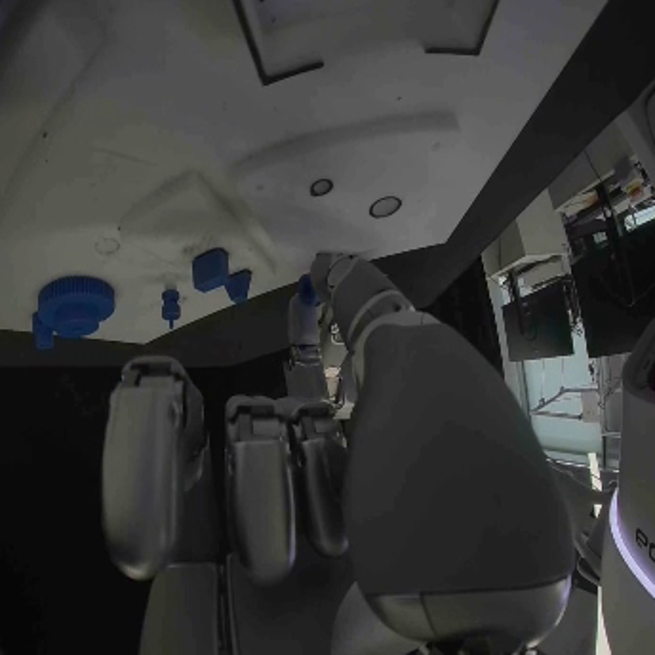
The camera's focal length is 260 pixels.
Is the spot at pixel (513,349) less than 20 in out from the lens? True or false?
False.
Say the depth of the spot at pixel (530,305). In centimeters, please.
Around 127 cm.
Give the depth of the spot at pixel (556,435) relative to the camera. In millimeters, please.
Around 2021 mm.
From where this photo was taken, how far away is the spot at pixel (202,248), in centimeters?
Around 15 cm.
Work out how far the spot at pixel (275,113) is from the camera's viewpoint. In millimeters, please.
Around 93 mm.
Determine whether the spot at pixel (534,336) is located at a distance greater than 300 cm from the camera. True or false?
False.
